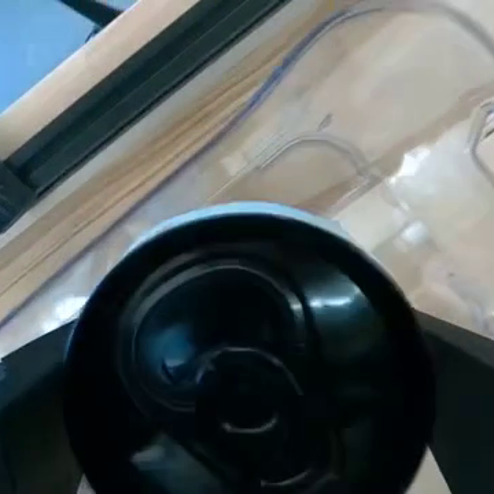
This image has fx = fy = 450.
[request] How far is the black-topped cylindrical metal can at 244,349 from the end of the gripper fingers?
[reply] 4 centimetres.
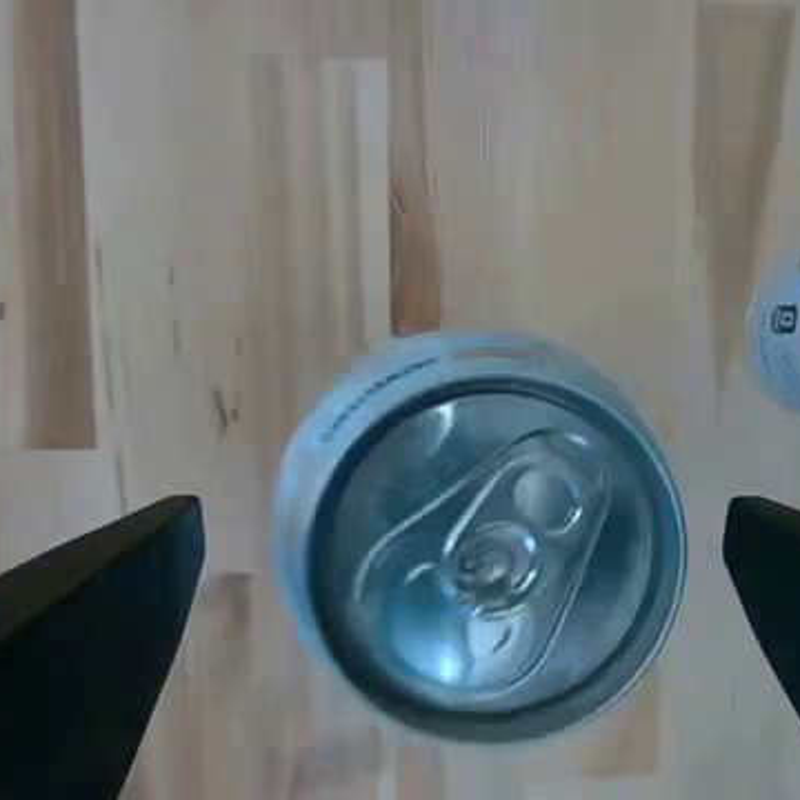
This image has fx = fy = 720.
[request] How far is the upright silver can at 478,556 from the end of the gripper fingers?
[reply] 1 centimetre.
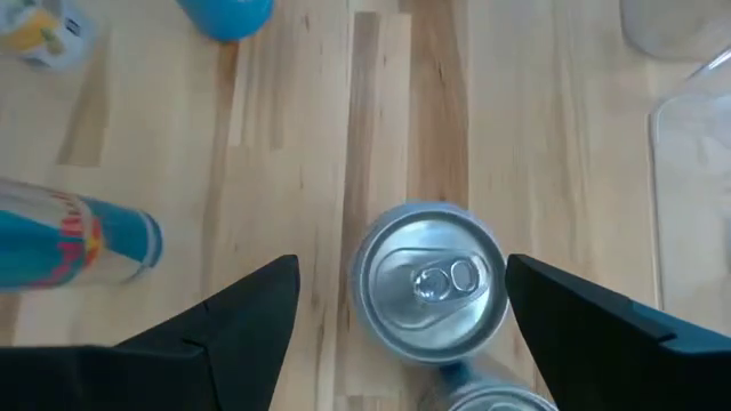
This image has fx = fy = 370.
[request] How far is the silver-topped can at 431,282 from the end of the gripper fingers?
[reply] 3 centimetres.
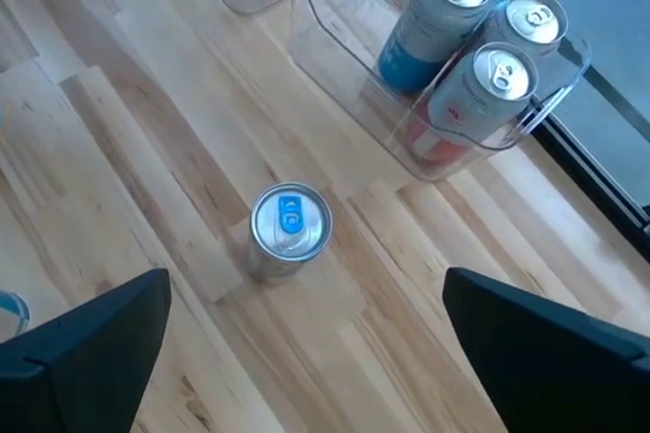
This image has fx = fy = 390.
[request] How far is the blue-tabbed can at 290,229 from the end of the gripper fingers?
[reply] 14 centimetres.
